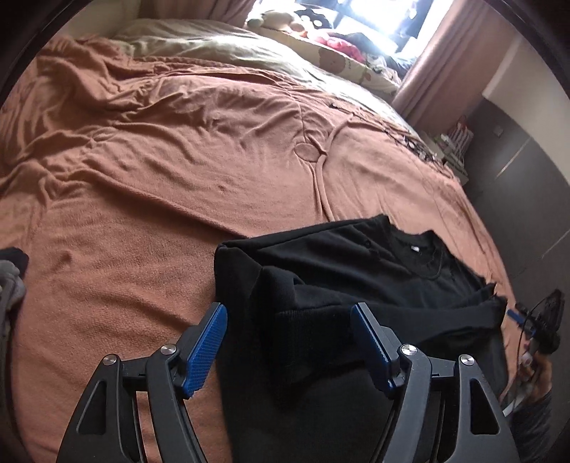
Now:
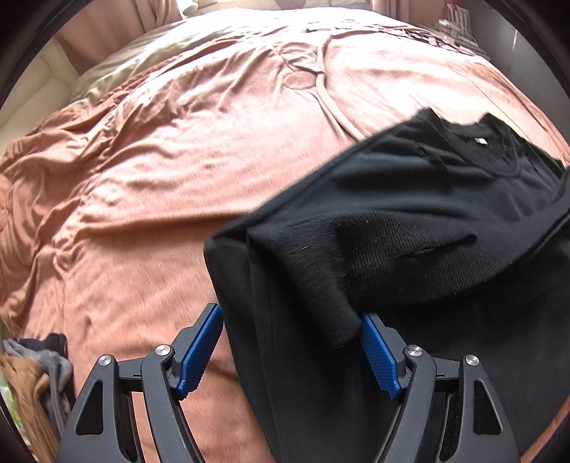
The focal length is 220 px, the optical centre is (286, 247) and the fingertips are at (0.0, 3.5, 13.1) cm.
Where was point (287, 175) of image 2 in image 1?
[277, 225]
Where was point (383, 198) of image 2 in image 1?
[333, 264]
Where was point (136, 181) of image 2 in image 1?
[155, 162]
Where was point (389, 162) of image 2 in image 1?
[344, 243]
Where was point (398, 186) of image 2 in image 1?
[344, 259]
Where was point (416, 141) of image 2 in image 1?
[367, 235]
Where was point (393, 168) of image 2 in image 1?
[345, 248]
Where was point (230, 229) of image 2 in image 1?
[238, 243]
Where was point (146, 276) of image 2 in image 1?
[148, 246]
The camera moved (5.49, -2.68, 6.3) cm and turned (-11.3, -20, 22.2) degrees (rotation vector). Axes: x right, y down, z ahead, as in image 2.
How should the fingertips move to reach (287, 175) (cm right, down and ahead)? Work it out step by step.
In image 1: (277, 225)
Lens distortion: small
Without the rotation = (277, 225) rotated by (11.3, 20, -22.2) degrees = (338, 168)
Disparity in x = 338 − 287 = 51 px
Pixels from centre = 338 − 286 = 52 px
Depth = (focal length × move right − pixels from centre × move ahead) / disparity = (220 × 5.49 − 52 × 6.3) / 51 = (1207.8 − 327.6) / 51 = 880.2 / 51 = 17.3 cm
Right of the camera ≈ 0.1 cm
Down from the camera ≈ -5.9 cm
Offset = (right, down, depth) − fingertips = (0.1, -5.9, 17.3) − (0.0, 3.5, 13.1) = (0.1, -9.4, 4.2) cm
Between the fingers? no
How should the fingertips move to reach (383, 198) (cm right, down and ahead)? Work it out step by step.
In image 1: (333, 264)
Lens distortion: too large to triangulate
Depth ≈ 14.0 cm
Right of the camera ≈ 6.8 cm
Down from the camera ≈ -3.4 cm
Offset = (right, down, depth) − fingertips = (6.8, -3.4, 14.0) − (0.0, 3.5, 13.1) = (6.8, -6.9, 0.9) cm
Between the fingers? no
